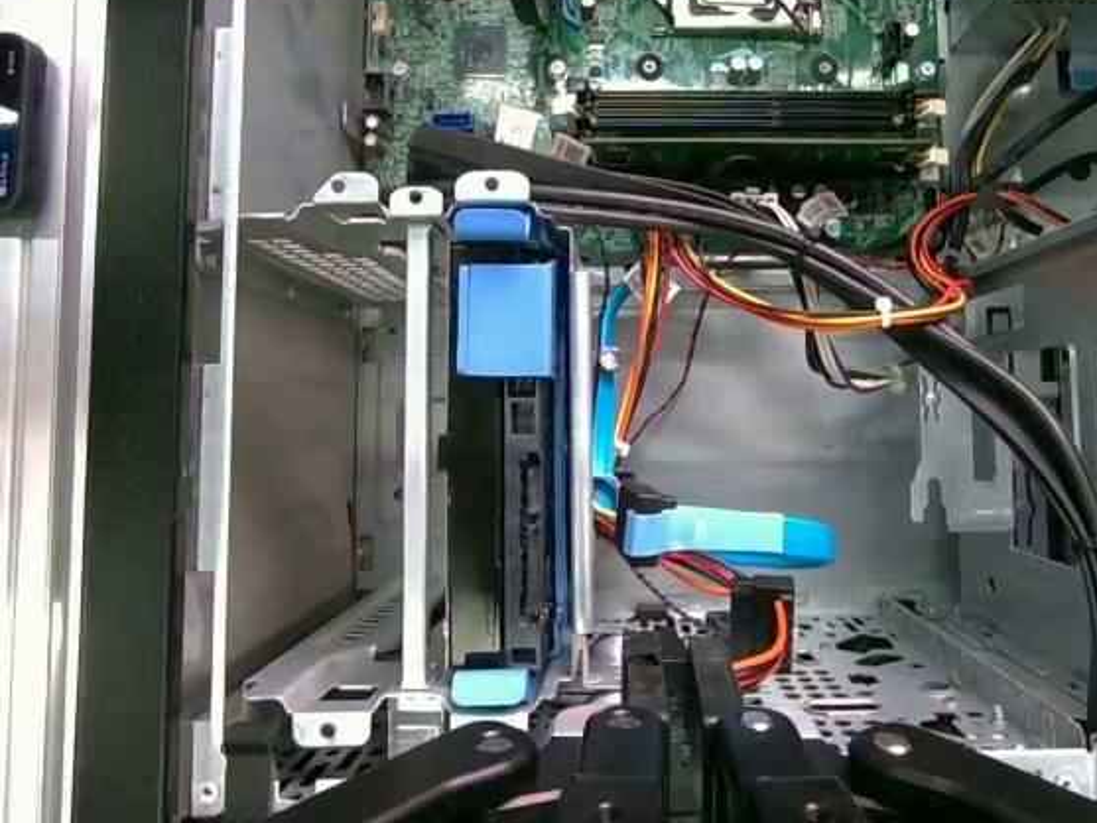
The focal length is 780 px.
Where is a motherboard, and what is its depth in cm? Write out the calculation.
Pixel: (723, 34)
Edge pixels: (367, 64), (938, 64)
Span in pixels = 938 - 367 = 571 px
True span ≈ 24.2 cm
Distance from the camera = focal length * true span / span in pixels = 780 * 24.2 / 571 = 33.1 cm
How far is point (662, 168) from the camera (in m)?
0.312
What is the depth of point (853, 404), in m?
0.337
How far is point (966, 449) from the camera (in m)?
0.276
